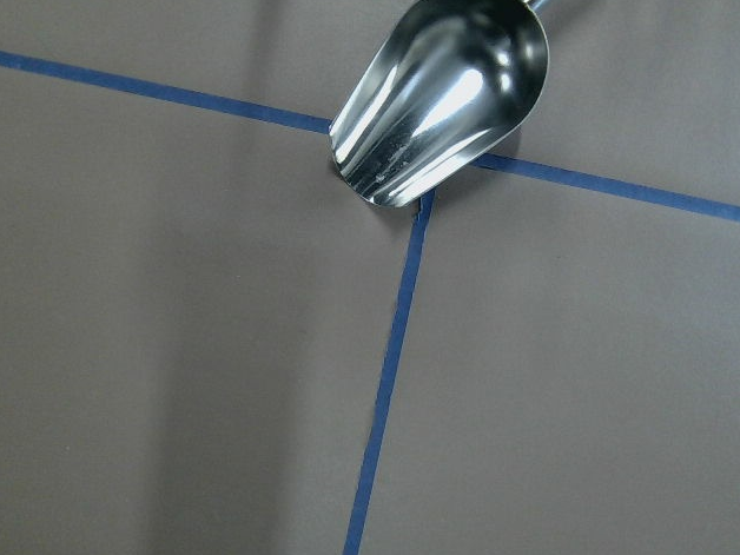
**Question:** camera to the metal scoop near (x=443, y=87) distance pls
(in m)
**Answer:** 0.343 m.

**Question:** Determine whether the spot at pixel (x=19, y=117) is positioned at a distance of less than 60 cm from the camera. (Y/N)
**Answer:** Y.

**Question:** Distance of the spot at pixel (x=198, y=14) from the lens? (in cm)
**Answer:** 36.7 cm.

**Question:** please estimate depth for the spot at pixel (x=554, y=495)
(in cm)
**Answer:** 36.9 cm.

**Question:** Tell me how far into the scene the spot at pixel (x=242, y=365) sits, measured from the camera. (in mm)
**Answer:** 370 mm.

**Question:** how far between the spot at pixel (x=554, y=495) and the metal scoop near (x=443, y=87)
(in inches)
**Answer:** 11.0 in.

